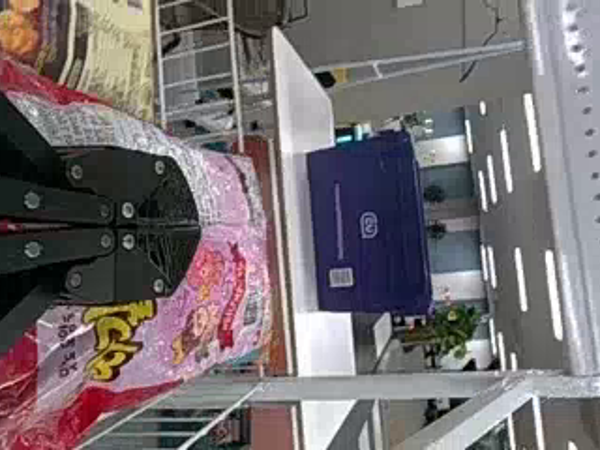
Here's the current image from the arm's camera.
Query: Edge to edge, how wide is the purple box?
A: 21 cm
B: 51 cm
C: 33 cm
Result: C
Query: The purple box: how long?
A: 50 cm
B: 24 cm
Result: A
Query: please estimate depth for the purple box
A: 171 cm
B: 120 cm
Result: B
